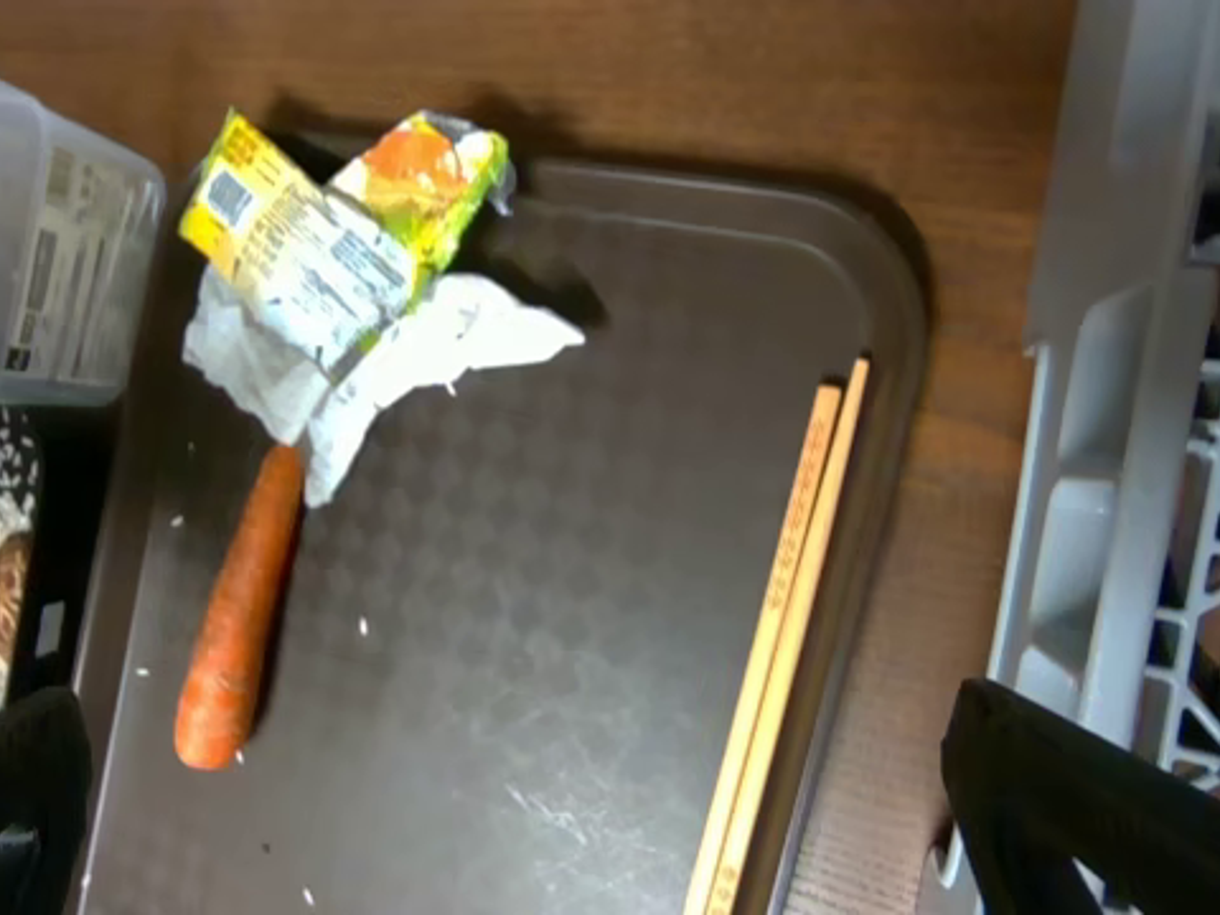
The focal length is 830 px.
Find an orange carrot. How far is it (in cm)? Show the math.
Location: (224, 664)
Opposite edges: (201, 770), (281, 449)
Size in pixels = √((281 − 201)² + (770 − 449)²) = 331 px
True size ≈ 12.9 cm
Depth = focal length × true size ÷ size in pixels = 830 × 12.9 ÷ 331 = 32.3 cm
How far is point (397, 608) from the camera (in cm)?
31.5
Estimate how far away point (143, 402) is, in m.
0.36
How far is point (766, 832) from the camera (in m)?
0.26
